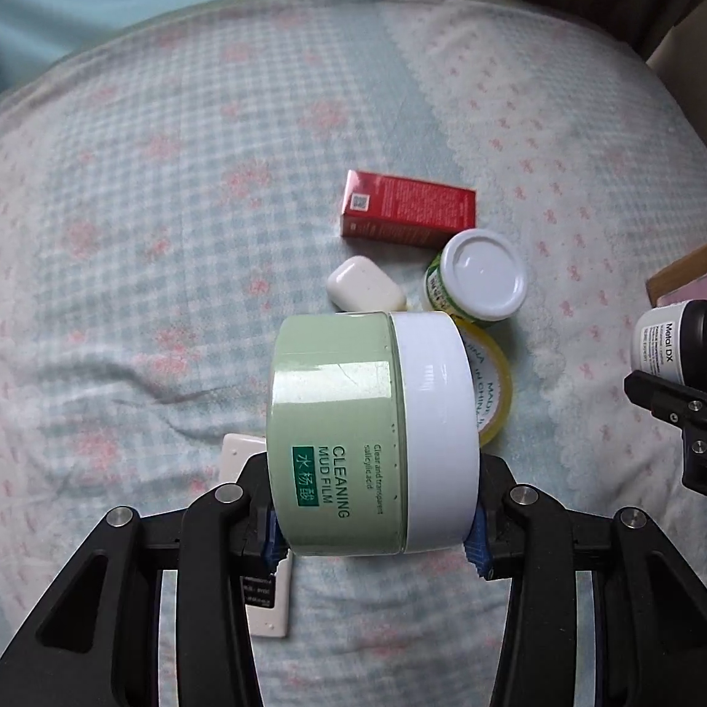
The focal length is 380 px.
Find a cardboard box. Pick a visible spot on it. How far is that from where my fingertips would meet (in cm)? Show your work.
Where the fingertips would meet: pixel (378, 427), depth ~ 13.1 cm
Cardboard box: pixel (382, 208), depth ~ 27.5 cm
Ahead = object depth - fingertip depth = 27.5 - 13.1 = 14.4 cm
Right of the fingertips ~ 0.3 cm
Down from the fingertips ~ -12.4 cm
Straight-line distance = sqrt(ahead**2 + right**2 + down**2) = sqrt(14.4**2 + 0.3**2 + (-12.4)**2) = 19.0 cm
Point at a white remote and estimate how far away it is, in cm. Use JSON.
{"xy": [273, 618], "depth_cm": 20.3}
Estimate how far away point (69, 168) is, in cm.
27.6
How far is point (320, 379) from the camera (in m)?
0.084
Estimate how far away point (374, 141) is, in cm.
33.1
